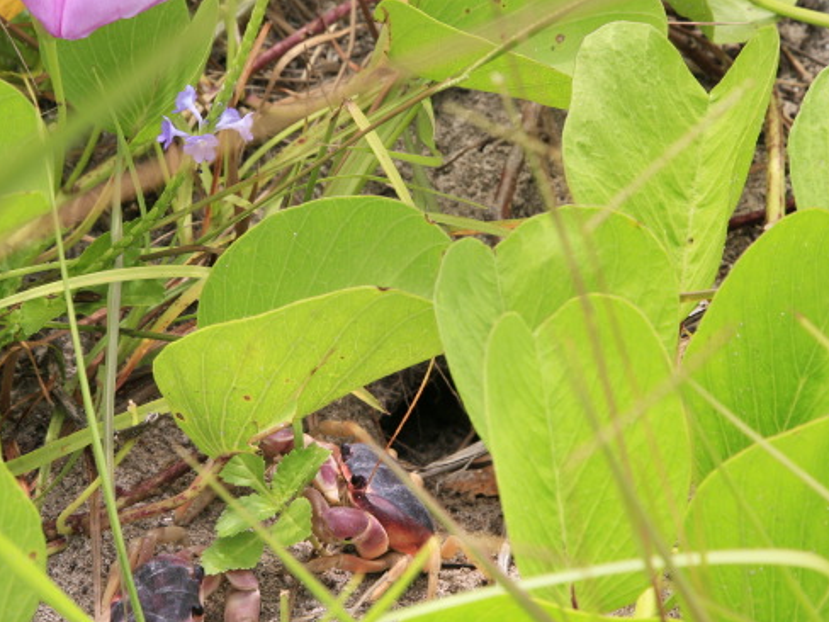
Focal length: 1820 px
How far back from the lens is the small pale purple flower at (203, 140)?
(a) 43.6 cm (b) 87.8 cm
(a)
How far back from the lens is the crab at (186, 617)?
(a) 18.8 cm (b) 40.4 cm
(b)
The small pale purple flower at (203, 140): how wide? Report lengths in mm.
18 mm
